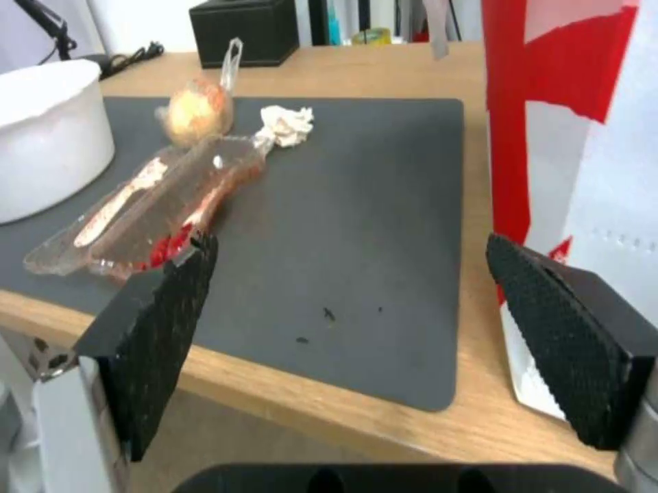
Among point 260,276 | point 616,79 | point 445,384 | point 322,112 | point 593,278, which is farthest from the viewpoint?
point 322,112

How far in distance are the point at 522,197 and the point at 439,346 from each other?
10.2 cm

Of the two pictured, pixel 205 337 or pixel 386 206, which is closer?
pixel 205 337

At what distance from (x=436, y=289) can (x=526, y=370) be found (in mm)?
91

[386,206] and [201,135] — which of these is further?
[201,135]

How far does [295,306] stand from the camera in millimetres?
290

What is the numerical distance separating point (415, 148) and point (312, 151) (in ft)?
0.447

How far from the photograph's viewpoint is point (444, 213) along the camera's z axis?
0.344 meters

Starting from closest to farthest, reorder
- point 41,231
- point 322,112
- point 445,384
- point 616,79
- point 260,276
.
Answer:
point 616,79, point 445,384, point 260,276, point 41,231, point 322,112

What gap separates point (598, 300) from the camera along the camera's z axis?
0.276 ft

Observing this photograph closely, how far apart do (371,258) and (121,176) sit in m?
0.374

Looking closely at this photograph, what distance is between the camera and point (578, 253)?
0.164 meters

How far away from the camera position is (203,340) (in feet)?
0.911

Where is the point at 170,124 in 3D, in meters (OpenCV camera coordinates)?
(-0.230, -0.133, 0.476)

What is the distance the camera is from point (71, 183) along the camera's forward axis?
43.0 cm

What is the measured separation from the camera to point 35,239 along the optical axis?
39.5cm

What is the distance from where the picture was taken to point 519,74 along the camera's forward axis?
0.172 metres

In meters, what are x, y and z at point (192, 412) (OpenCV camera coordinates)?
(-0.462, 0.416, 1.117)

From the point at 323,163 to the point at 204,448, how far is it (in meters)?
0.906

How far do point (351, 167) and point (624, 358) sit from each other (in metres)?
0.363

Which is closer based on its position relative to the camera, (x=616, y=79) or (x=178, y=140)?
(x=616, y=79)

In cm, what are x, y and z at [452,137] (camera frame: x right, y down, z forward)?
(16.3, -11.0, 44.2)

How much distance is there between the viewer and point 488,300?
26.7 cm
